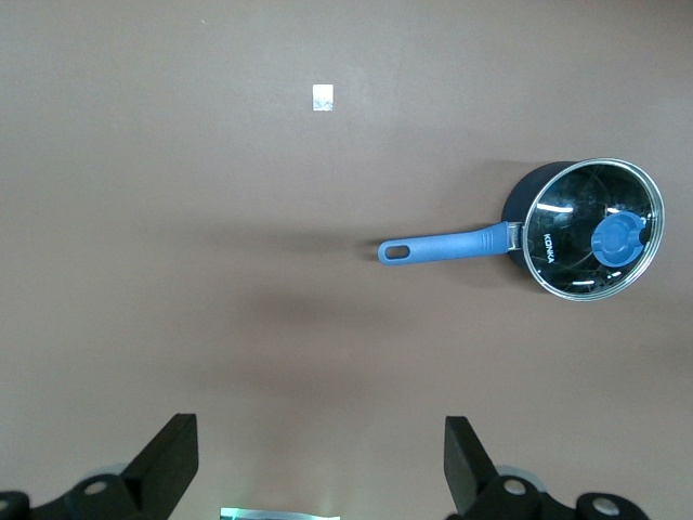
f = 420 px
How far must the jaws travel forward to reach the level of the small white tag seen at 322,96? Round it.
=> ~0.38 m
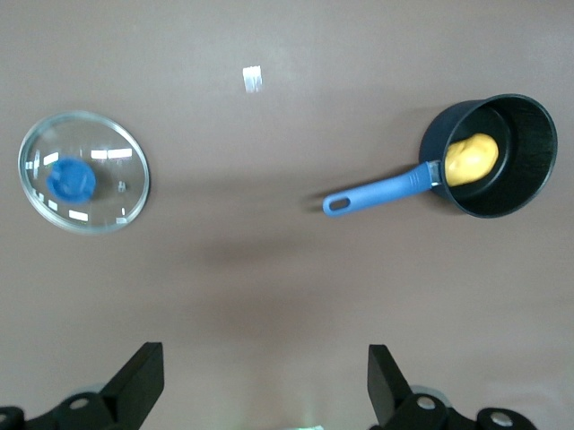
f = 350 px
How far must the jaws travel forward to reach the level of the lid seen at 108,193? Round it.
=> ~0.35 m
